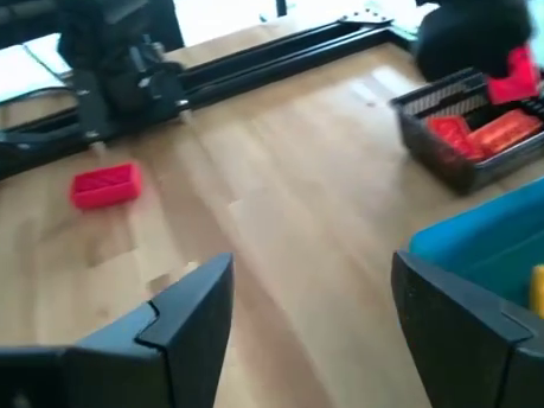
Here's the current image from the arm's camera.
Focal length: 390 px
Query: Which is the far one, the spot at pixel 477,78 or the spot at pixel 263,310?
Result: the spot at pixel 477,78
Query: does the camera sit more than 1000 millimeters from the spot at pixel 341,102
Write 1 for yes and 0 for no.
Result: 0
Query: For this photo, is the spot at pixel 78,224 or the spot at pixel 250,308 closer to the camera?
Result: the spot at pixel 250,308
